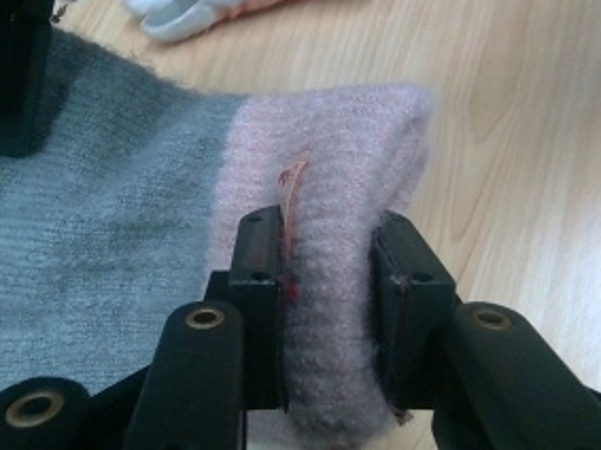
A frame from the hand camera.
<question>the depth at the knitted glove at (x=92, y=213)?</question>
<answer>125 millimeters, roughly.</answer>
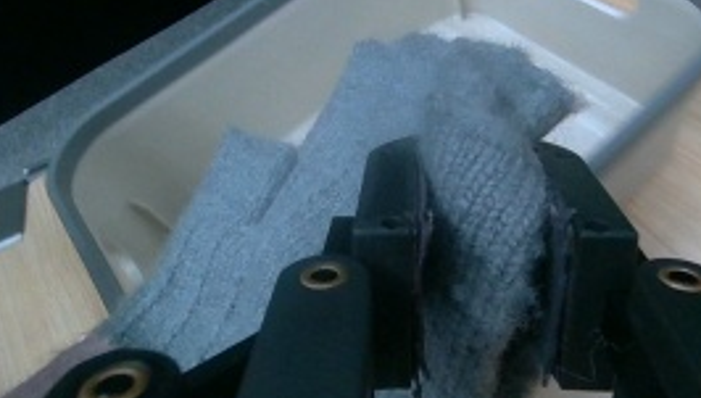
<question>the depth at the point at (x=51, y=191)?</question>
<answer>264 millimeters, roughly.</answer>
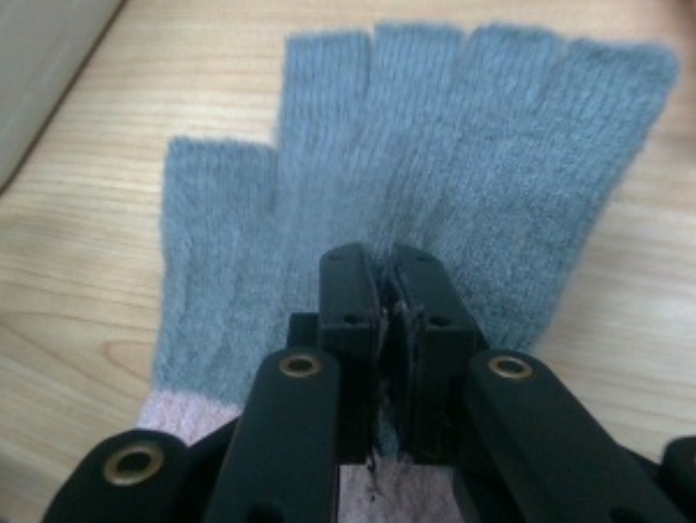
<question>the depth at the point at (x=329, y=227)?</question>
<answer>103 millimeters, roughly.</answer>
